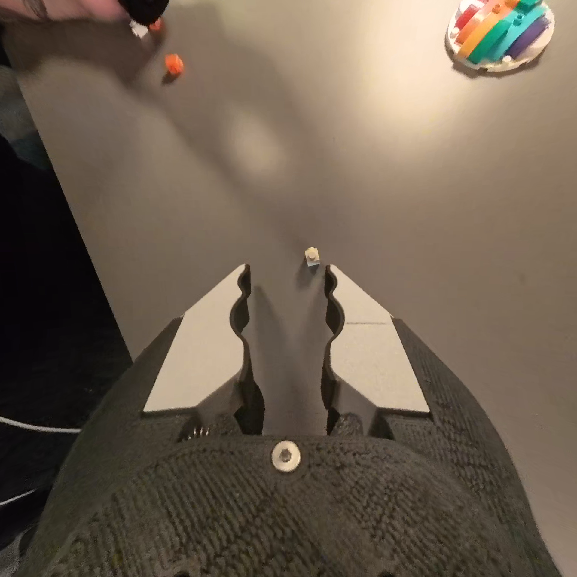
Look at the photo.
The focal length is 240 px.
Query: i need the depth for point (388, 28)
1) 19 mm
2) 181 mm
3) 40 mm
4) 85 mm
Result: 2
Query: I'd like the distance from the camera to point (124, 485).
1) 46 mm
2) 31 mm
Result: 1
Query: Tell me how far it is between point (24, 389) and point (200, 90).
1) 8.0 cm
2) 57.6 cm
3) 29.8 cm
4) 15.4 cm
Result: 3
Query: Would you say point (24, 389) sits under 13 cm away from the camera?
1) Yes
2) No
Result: 2
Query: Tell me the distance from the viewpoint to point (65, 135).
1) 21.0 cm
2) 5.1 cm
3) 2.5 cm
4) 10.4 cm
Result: 1
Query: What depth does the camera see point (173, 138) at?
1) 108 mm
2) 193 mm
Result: 2
